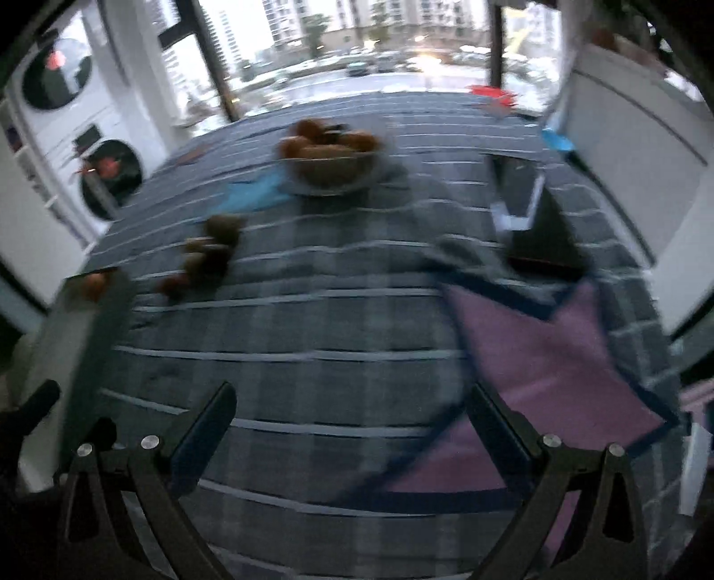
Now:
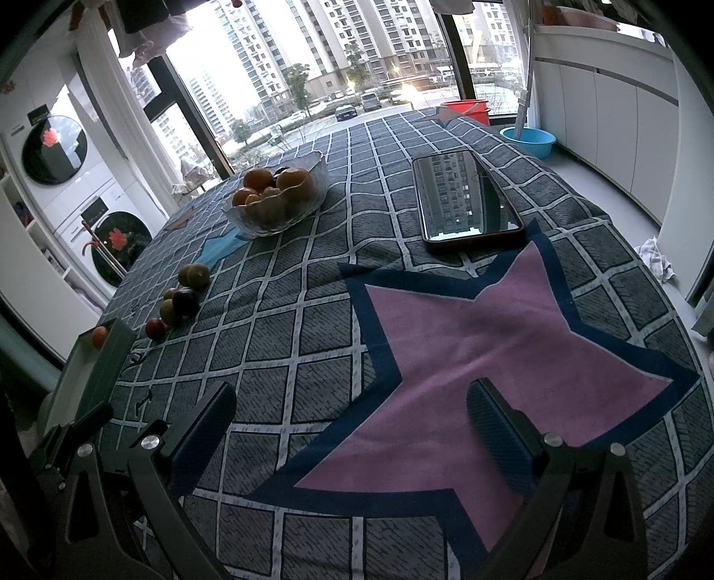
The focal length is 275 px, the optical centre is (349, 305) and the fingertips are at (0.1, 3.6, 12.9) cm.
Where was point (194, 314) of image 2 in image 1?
[223, 275]
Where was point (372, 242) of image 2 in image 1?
[453, 239]
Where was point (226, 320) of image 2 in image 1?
[271, 290]
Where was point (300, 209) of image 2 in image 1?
[359, 175]
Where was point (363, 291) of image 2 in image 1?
[449, 291]
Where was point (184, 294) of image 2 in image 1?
[220, 250]
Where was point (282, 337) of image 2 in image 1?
[360, 325]
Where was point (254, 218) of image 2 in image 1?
[307, 174]
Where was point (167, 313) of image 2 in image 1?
[193, 270]
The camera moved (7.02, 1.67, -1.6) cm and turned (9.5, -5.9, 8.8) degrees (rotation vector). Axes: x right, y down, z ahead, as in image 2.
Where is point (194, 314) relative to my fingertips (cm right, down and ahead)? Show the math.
In image 1: (223, 275)
Lens distortion: too large to triangulate
Depth by eye ≈ 23.7 cm
Right of the camera ≈ -15.1 cm
Down from the camera ≈ 0.9 cm
From the fingertips = (right, down, depth) - fingertips = (-15.1, 0.9, 23.7) - (0.1, 3.6, 12.9) = (-15.2, -2.7, 10.8) cm
Between the fingers? no
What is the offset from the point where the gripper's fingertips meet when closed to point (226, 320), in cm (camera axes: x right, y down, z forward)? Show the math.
In image 1: (271, 290)
Lens distortion: too large to triangulate
Depth by eye ≈ 21.2 cm
Right of the camera ≈ -10.3 cm
Down from the camera ≈ 1.2 cm
From the fingertips = (right, down, depth) - fingertips = (-10.3, 1.2, 21.2) - (0.1, 3.6, 12.9) = (-10.4, -2.4, 8.3) cm
Between the fingers? no
